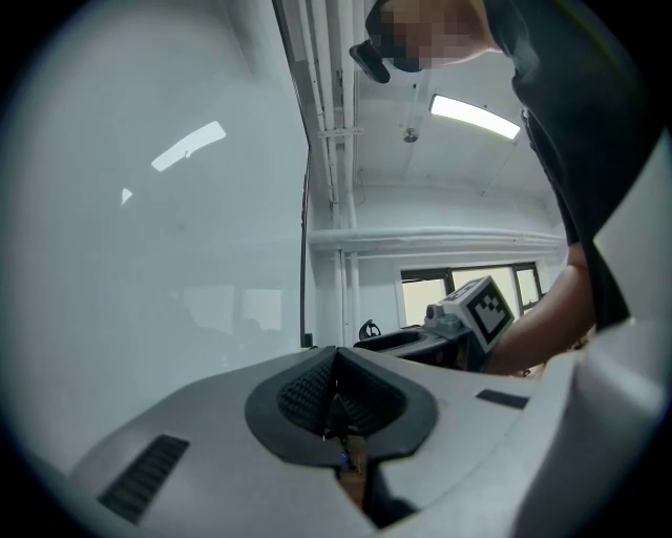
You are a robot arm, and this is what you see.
- farther object (the surface at (415, 132) | the surface at (287, 260)): surface at (415, 132)
- farther object (the surface at (381, 386) | the surface at (450, 197)): surface at (450, 197)
- the surface at (413, 163) camera distance (m): 2.10
